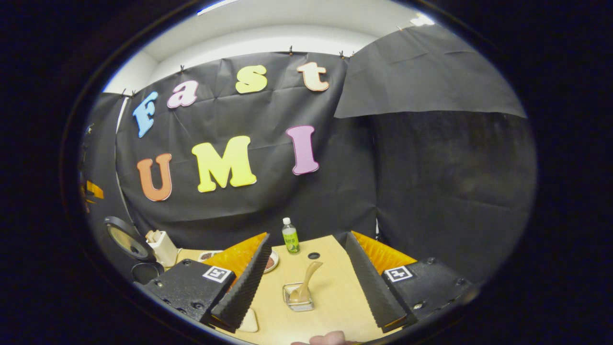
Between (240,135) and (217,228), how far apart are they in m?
0.637

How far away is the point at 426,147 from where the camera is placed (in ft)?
1.909

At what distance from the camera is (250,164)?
2.723 ft

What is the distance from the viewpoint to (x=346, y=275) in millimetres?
444

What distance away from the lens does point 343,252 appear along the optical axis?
594 millimetres

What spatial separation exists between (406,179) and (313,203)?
581 mm

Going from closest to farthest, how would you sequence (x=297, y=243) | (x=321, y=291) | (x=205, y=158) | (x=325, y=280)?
(x=321, y=291), (x=325, y=280), (x=297, y=243), (x=205, y=158)

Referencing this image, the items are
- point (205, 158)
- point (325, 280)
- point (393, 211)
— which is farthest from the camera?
point (393, 211)

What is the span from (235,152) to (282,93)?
0.519 m

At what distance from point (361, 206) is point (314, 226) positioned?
1.157 ft

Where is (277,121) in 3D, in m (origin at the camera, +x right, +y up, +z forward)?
(-0.175, 0.365, 0.859)

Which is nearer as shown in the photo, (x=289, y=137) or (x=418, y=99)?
(x=418, y=99)

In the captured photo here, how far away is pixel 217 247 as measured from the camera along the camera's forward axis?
2.470 ft

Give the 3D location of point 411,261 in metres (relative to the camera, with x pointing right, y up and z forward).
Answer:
(0.073, -0.068, 0.073)

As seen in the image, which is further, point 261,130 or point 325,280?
point 261,130

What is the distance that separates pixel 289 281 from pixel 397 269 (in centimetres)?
56.5

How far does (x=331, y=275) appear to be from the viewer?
46.0 cm

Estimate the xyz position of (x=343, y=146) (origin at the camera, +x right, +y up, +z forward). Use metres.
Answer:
(0.237, 0.212, 0.960)

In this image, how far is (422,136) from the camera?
1.947 ft

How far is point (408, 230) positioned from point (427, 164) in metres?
0.455

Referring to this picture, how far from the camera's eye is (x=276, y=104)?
0.851 meters

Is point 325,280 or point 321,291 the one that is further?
point 325,280

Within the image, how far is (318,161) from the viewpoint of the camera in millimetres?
937
